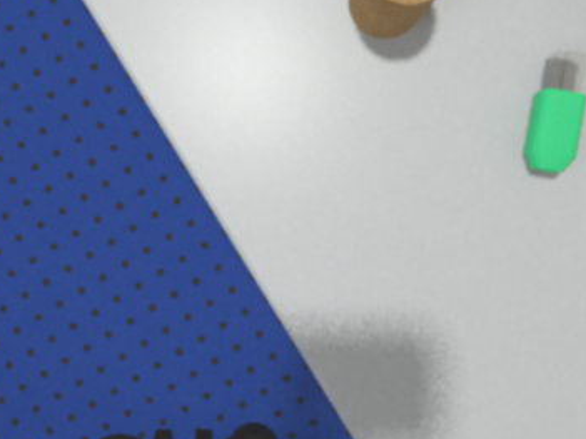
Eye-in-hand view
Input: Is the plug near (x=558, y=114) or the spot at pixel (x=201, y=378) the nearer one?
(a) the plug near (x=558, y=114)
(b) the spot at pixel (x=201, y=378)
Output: a
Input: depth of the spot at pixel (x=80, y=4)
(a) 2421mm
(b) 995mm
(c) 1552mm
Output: b
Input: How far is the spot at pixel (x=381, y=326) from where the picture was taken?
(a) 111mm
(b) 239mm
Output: b
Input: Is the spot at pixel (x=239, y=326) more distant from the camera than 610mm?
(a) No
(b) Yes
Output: b
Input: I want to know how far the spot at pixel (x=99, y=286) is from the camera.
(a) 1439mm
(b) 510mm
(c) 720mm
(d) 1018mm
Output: d
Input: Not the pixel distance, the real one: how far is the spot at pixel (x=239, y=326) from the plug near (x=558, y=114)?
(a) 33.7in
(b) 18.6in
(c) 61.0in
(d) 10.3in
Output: a
